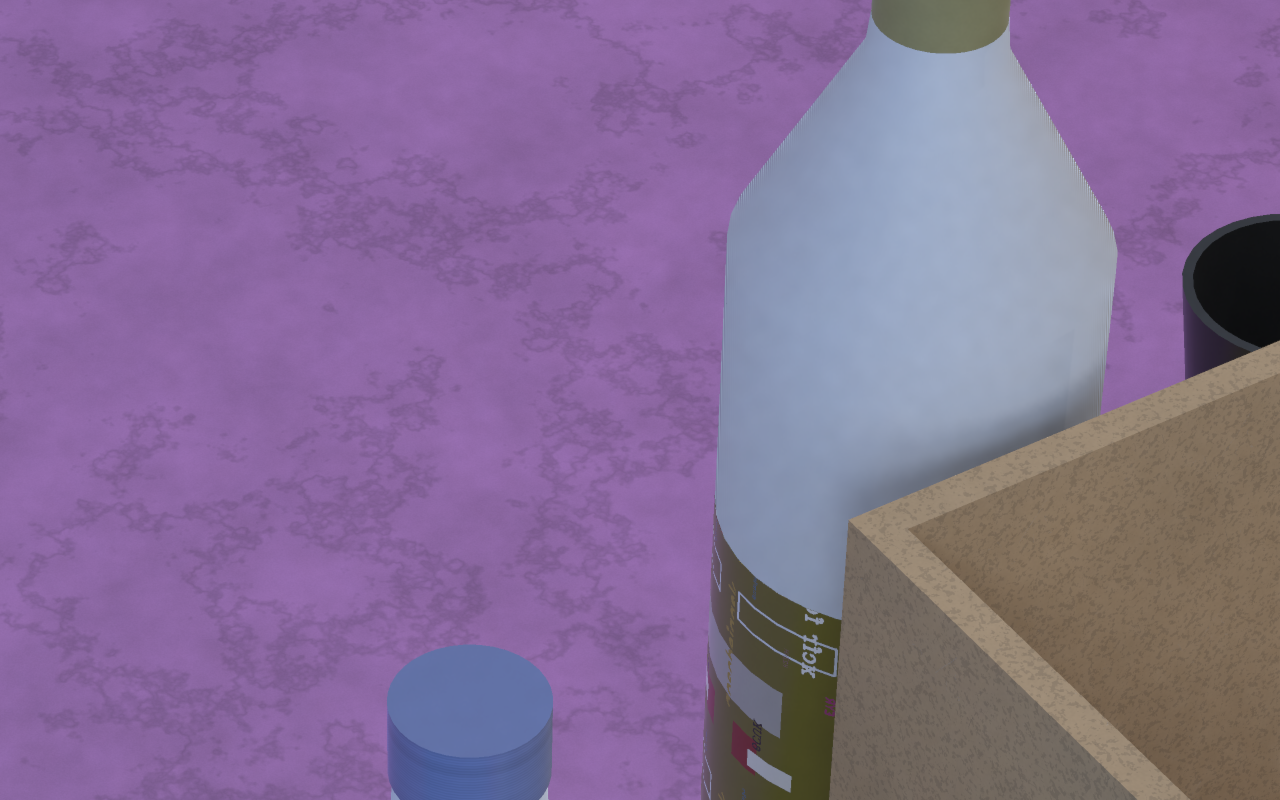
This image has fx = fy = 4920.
Query: Depth estimate for the point at 99,218, please. I need it in m.
Result: About 2.61 metres.
Query: Depth reading at the point at 1146,451 in m?
Result: About 1.08 metres.
Query: What's the distance from my viewpoint to the point at 923,639 in m?
Result: About 1.04 metres.
Query: i need the depth for the point at 1217,219
I need it in m.
Result: About 2.64 metres.
Query: nearer the camera? the point at 497,202 or the point at 735,665
Result: The point at 735,665.
Query: What distance separates the point at 305,506 from the camera in m?
Result: About 2.44 metres.
Query: Between the point at 305,506 and the point at 923,639, what's the distance in m?
Result: About 1.41 metres.
